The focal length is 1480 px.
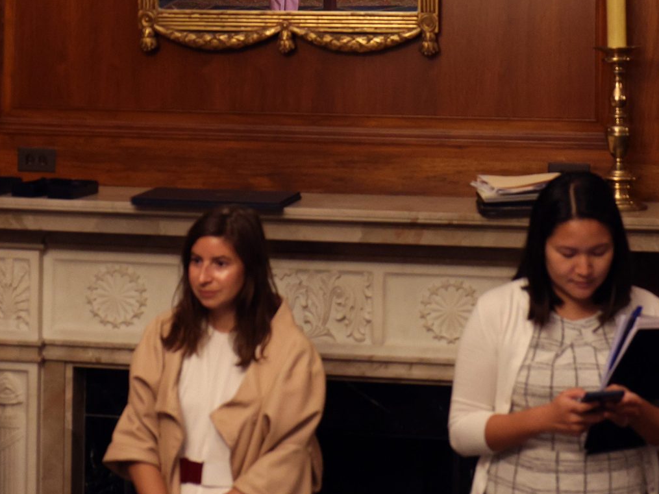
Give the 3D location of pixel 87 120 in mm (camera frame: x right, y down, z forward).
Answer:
(-799, -419, 4888)

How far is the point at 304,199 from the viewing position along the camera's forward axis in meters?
4.50

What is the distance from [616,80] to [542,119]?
330mm

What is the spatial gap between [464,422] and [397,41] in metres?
1.65

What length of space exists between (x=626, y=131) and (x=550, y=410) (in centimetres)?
138

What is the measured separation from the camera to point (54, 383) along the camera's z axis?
464cm

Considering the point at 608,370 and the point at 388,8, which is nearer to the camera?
the point at 608,370

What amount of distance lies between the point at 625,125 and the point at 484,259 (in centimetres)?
57

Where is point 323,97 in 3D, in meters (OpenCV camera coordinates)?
(-0.02, -0.48, 4.76)

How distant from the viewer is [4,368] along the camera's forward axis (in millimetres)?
4627

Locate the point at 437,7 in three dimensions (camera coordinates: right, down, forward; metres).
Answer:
(0.34, -0.75, 4.65)

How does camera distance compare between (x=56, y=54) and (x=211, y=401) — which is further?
(x=56, y=54)

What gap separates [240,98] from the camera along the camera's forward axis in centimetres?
482

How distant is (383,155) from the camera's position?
4708 millimetres

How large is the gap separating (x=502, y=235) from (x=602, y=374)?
3.17 ft

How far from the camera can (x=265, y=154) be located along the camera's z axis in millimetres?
4768

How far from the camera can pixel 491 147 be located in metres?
4.63

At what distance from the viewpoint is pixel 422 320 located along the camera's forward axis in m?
4.40

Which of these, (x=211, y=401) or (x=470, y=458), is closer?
(x=211, y=401)

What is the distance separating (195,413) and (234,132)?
1.35m

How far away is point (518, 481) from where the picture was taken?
338 centimetres
